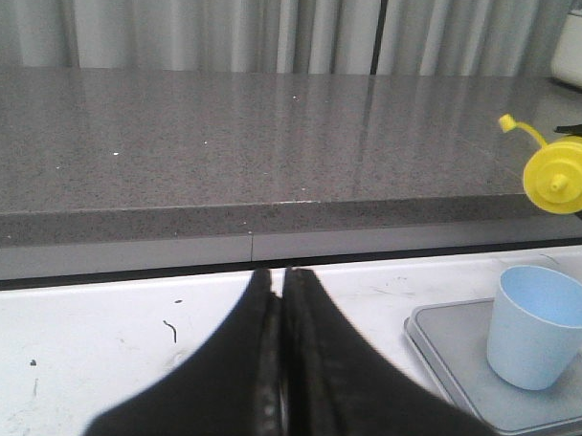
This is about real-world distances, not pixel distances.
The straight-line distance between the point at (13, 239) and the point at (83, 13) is 676 mm.
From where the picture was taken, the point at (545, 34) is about 1215 mm away.
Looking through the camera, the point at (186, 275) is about 571 mm away.
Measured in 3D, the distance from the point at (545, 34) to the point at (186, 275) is 1154 mm.
